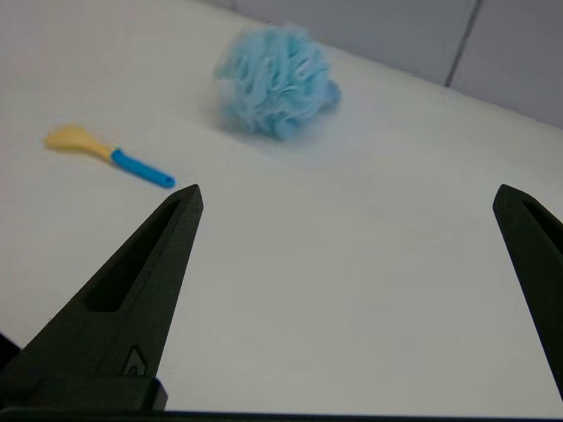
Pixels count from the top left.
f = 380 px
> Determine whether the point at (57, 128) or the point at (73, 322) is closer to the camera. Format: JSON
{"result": "point at (73, 322)"}
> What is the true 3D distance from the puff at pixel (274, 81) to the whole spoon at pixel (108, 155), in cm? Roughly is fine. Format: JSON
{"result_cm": 21}
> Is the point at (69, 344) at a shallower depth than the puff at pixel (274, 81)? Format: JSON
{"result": true}
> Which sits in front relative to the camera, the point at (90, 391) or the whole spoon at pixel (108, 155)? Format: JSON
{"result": "point at (90, 391)"}
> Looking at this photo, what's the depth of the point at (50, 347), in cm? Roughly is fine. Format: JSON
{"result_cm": 7}
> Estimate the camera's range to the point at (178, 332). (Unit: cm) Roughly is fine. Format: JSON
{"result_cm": 31}
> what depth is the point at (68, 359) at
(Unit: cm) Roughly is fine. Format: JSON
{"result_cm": 7}
